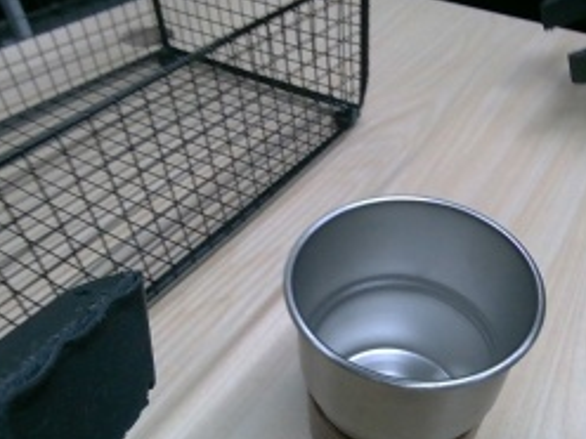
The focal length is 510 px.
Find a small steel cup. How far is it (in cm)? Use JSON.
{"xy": [414, 286], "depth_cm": 21.1}
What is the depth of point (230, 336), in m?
0.242
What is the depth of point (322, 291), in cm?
19.4
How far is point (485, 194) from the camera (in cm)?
32.4
